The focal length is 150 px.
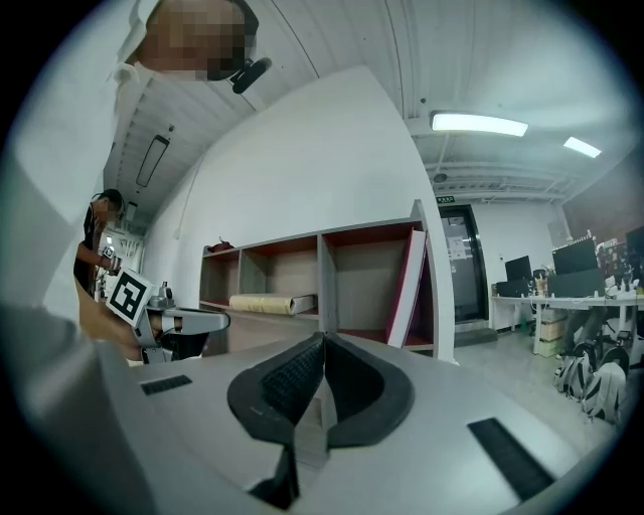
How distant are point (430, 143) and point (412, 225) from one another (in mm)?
2034

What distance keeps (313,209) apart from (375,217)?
0.783 feet

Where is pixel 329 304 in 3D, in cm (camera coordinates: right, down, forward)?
(1.1, 12.4, 39.7)

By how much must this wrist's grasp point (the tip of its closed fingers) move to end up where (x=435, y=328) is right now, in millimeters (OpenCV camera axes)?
(228, 88, 144)

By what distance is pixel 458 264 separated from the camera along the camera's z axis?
2.402m

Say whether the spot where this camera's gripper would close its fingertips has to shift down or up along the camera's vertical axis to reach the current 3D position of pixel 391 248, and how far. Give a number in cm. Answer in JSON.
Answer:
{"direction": "up", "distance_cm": 8.2}

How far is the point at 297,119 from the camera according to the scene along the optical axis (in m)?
0.759

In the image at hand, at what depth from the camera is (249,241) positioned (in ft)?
2.206

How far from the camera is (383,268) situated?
0.442 m

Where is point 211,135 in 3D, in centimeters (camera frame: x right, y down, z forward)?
(-139.1, -151.0, 127.4)

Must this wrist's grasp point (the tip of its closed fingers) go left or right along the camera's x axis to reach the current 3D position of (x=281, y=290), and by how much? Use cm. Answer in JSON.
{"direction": "left", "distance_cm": 16.4}

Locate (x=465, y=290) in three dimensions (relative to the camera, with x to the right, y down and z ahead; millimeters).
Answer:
(2723, 618, 2290)

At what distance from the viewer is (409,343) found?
0.920 feet

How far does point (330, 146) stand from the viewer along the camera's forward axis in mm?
603

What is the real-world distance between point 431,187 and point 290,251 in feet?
1.799

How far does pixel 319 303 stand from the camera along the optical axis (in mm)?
355

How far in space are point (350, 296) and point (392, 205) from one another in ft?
1.074

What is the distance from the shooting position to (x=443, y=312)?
13.70 inches

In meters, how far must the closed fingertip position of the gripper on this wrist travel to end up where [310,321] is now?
0.411

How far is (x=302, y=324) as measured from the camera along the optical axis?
498 millimetres

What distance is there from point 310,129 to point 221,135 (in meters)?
1.522

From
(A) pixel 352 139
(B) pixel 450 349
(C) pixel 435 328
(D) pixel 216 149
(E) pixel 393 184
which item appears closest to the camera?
(C) pixel 435 328

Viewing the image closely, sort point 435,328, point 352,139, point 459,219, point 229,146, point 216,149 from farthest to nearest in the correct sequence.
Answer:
point 459,219, point 216,149, point 229,146, point 352,139, point 435,328

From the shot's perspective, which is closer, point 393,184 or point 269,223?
point 393,184

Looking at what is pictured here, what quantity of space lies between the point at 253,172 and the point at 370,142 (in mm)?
676

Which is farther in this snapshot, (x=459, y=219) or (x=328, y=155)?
(x=459, y=219)

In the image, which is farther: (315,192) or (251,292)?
(315,192)
